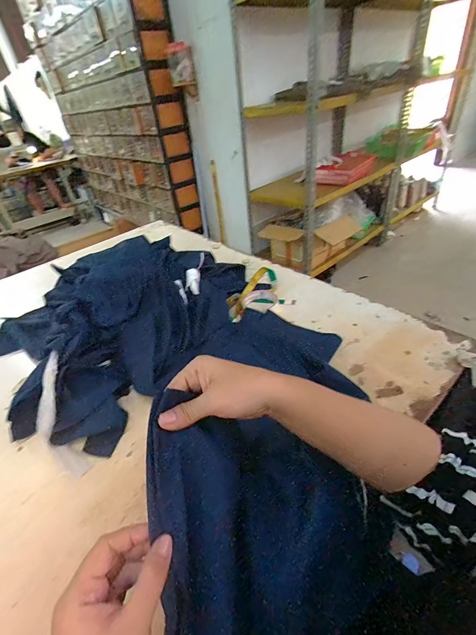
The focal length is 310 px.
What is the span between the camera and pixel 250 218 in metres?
2.058

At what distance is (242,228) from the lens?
2167mm

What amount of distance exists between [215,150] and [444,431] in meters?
2.065

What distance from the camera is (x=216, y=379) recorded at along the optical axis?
27.8cm

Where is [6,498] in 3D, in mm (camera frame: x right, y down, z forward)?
(-326, 255, 432)

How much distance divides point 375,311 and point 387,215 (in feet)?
6.714

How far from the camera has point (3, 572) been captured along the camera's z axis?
365 millimetres

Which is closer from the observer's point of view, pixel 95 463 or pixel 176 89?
pixel 95 463

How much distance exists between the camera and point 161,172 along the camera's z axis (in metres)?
2.181

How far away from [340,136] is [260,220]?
3.227 ft

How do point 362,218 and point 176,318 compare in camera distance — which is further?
point 362,218

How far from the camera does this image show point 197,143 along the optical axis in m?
2.039

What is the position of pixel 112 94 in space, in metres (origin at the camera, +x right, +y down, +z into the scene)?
(-0.887, -1.568, 2.162)

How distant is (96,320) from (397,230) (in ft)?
8.309

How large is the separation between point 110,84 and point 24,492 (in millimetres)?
2552

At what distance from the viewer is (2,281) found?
103.5 cm

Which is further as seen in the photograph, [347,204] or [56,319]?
[347,204]

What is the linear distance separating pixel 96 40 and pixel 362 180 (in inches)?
73.62

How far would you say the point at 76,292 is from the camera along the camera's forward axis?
66.4 centimetres

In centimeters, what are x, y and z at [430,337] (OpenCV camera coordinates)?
(36.2, 3.7, 57.6)

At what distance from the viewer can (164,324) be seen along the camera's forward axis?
623 millimetres

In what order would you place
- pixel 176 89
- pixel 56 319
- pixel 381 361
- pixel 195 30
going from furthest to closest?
1. pixel 176 89
2. pixel 195 30
3. pixel 56 319
4. pixel 381 361

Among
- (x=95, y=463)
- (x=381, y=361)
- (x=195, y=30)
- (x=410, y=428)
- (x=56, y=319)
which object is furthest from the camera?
(x=195, y=30)
